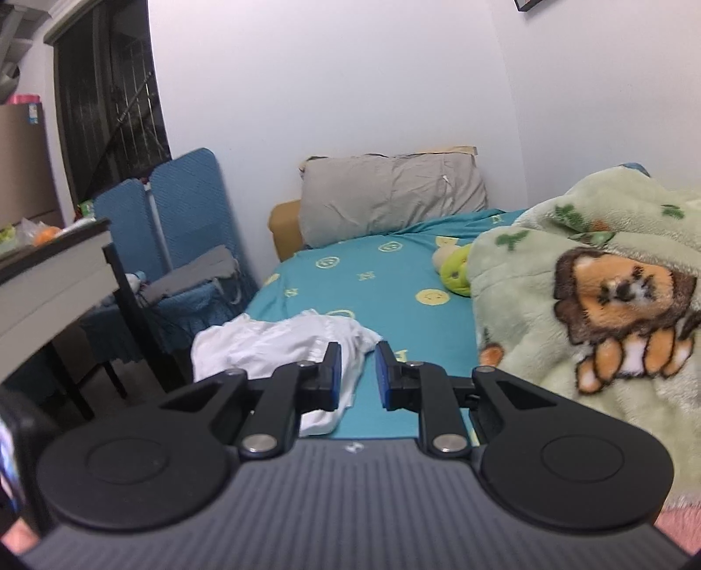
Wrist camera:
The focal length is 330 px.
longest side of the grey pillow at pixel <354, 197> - 67 cm
